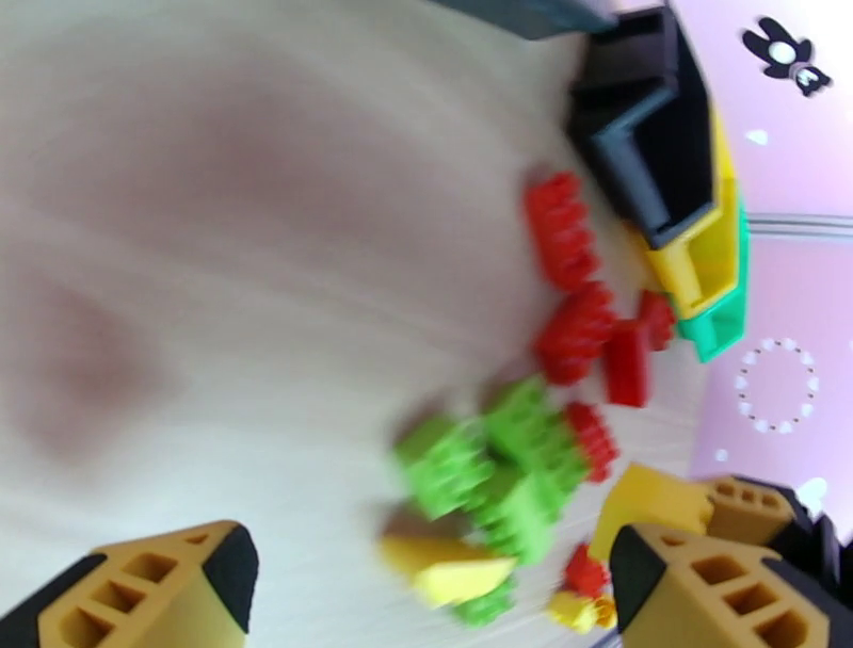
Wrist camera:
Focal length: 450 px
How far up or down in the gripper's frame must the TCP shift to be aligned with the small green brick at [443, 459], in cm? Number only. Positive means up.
-4.1

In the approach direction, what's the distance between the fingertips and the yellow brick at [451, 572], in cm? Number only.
4.4

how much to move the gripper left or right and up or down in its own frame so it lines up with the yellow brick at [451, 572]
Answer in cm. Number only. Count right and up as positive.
0.7, -8.0

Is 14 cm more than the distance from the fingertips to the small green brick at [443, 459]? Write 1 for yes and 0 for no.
1

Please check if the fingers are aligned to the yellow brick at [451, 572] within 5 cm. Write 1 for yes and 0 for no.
0

